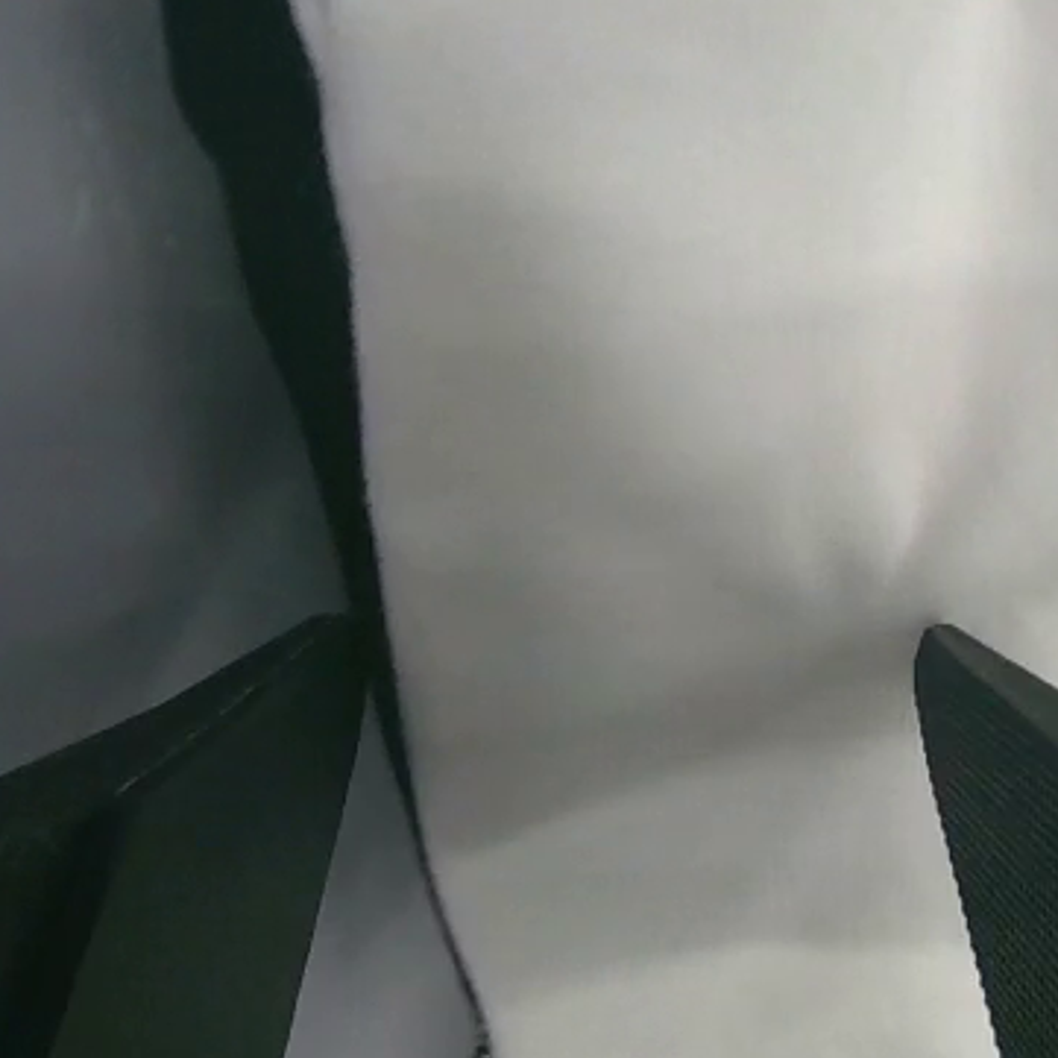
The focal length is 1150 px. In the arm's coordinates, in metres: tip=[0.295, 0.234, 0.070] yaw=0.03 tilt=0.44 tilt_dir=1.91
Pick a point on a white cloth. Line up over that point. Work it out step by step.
White cloth: at (883, 230)
Where the gripper would land: (631, 644)
Gap right in the image ≈ 0.027 m
Gap up in the image ≈ 0.054 m
Image right, in the arm's axes = (cos(yaw), sin(yaw)) = (cos(0.03), sin(0.03)) = (1.000, 0.030)
Image up, in the arm's axes = (-sin(yaw), cos(yaw)) = (-0.030, 1.000)
Move = gap right × image right + gap up × image up = 0.027 × (1.000, 0.030) + 0.054 × (-0.030, 1.000) = (0.025, 0.055) m
Goal = tip + move = (0.295, 0.234) + (0.025, 0.055) = (0.320, 0.289) m
Length of the move = √(0.025² + 0.055²) = 0.060 m
Already lined up (within 0.02 m)? 0.060 ≥ 0.02, so no
